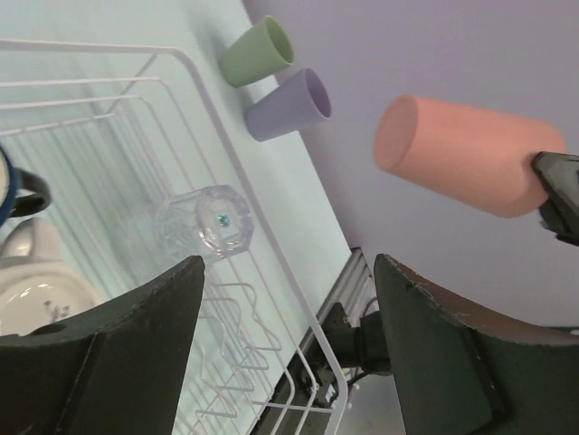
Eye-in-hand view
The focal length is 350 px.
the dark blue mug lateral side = left
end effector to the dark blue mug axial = 0.051 meters
